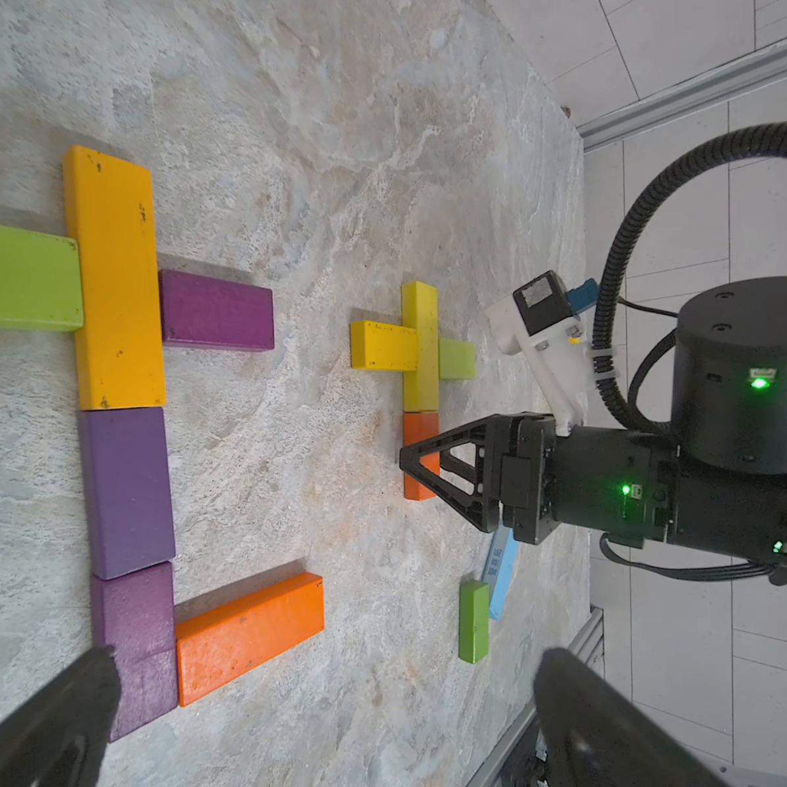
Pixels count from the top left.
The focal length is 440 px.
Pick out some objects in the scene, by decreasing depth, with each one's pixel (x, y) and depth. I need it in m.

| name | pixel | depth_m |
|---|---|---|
| blue block | [498, 570] | 0.412 |
| green block | [474, 595] | 0.377 |
| green block | [457, 358] | 0.357 |
| yellow block | [419, 300] | 0.320 |
| yellow block | [376, 346] | 0.282 |
| purple block | [198, 311] | 0.191 |
| purple block | [132, 613] | 0.171 |
| purple block | [127, 488] | 0.169 |
| yellow block | [109, 200] | 0.164 |

